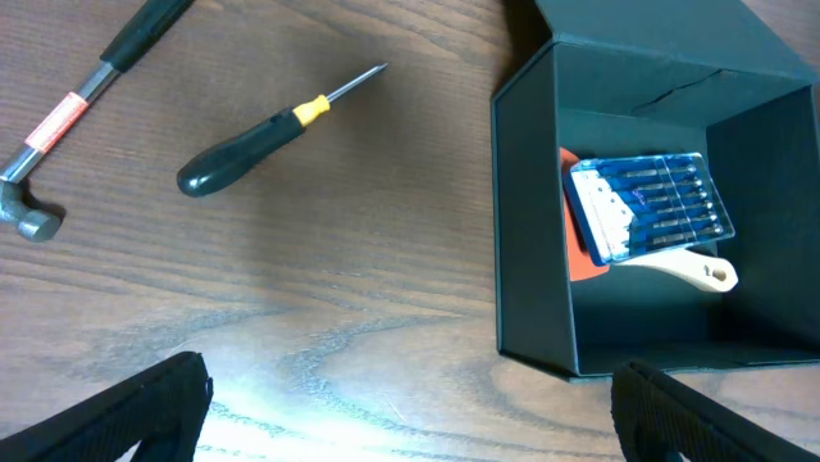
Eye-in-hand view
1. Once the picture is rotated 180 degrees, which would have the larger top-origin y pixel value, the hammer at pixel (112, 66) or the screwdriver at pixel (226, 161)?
the hammer
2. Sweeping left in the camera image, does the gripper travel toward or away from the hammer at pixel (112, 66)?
toward
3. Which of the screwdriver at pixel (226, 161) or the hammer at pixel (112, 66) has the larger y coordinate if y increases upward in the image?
the hammer
